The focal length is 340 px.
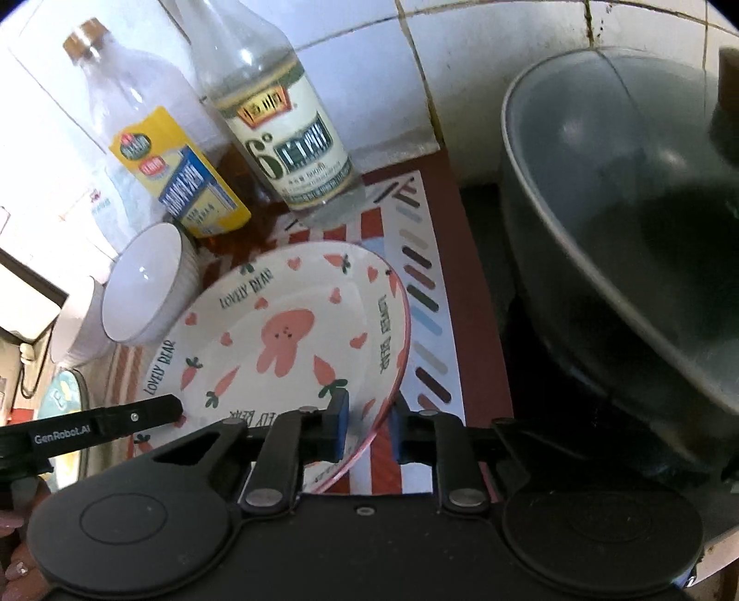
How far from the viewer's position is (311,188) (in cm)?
23.5

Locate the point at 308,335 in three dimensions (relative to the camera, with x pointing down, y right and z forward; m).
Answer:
(0.009, -0.033, 0.203)

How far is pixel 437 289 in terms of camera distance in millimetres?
220

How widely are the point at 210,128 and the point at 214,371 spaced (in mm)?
200

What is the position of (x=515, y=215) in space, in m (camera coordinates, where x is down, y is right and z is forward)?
(-0.047, 0.068, 0.139)

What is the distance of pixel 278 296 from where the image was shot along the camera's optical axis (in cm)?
22.9

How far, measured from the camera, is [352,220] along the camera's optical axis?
0.28 m

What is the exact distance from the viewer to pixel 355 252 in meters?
0.20

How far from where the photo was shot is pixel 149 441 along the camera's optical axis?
0.17 m

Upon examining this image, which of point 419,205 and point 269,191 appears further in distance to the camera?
point 269,191

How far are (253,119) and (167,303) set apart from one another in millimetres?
150

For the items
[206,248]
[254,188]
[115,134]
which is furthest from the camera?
[206,248]

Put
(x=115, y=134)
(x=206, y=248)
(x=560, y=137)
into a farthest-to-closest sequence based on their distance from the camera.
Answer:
(x=206, y=248)
(x=115, y=134)
(x=560, y=137)

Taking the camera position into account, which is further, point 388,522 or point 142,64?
point 142,64

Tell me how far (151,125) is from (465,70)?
0.24 metres

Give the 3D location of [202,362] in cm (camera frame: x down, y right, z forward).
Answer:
(3.0, -11.7, 22.6)

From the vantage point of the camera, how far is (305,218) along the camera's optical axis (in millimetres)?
269

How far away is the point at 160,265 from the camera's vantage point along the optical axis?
0.28 meters

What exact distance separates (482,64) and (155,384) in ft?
1.15

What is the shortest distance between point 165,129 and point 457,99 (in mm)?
227

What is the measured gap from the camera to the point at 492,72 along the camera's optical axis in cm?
20.8

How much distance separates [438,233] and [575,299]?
0.15 m

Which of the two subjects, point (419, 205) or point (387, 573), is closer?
point (387, 573)
